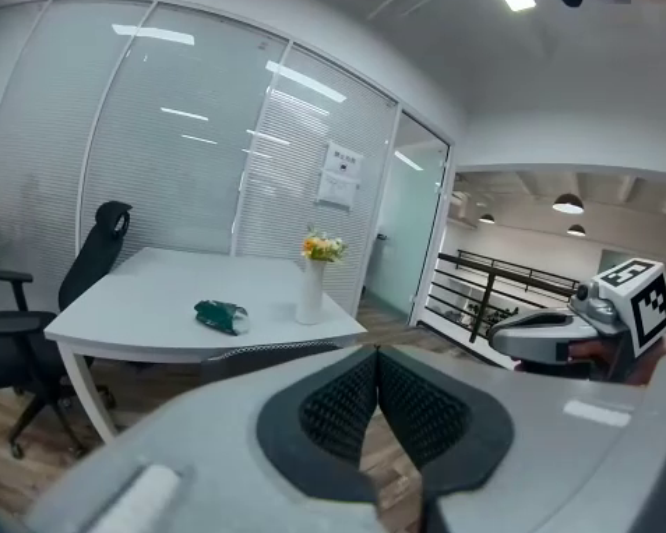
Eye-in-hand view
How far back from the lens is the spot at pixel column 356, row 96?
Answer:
1.47 m, roughly.
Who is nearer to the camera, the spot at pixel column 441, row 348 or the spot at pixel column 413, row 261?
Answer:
The spot at pixel column 441, row 348 sits closer.
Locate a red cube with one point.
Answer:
I'd need a view that shows the red cube, and this one doesn't.
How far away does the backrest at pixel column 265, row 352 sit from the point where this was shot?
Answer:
0.52 m or so.
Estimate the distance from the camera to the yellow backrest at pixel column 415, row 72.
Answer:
The camera can't see the yellow backrest from here.
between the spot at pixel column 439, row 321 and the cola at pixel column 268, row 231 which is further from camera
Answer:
I'd need a view that shows the cola, and this one doesn't.
